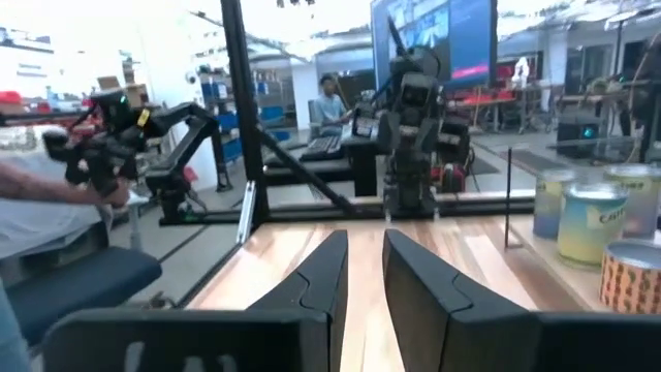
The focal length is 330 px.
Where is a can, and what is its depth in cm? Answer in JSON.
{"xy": [595, 200], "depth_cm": 39.8}
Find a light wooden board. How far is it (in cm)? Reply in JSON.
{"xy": [465, 241], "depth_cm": 64.0}
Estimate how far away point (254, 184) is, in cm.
81.9
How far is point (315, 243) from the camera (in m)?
0.699
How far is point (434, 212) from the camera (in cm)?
76.9
